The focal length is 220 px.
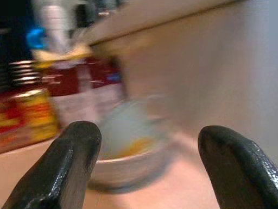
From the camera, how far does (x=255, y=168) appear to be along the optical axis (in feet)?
0.21

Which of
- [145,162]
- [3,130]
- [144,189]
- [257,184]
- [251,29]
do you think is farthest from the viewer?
[3,130]

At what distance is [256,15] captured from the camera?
20.1 centimetres

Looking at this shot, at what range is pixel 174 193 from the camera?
25.6cm

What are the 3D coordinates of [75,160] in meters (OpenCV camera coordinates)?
(-0.020, 0.017, 0.068)

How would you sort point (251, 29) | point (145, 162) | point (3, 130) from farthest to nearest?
point (3, 130), point (145, 162), point (251, 29)

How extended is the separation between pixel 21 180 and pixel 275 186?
0.07 meters

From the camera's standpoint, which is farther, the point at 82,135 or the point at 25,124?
the point at 25,124

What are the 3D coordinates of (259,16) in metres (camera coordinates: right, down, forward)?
(0.107, -0.078, 0.201)

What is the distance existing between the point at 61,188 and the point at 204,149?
6.6 cm

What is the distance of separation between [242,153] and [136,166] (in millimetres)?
174

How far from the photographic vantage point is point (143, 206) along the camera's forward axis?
0.24 metres

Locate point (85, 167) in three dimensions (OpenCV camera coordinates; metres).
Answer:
(-0.020, 0.023, 0.081)

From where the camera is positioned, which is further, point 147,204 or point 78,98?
point 78,98

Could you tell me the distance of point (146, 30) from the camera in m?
0.38

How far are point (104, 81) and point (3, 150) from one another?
24.9cm

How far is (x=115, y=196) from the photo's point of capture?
10.32 inches

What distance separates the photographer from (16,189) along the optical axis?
0.06m

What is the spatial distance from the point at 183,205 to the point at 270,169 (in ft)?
0.64

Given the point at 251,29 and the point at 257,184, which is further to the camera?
the point at 251,29

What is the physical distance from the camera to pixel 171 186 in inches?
10.62

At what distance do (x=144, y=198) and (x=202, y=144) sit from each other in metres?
0.18

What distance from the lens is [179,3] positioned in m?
0.24
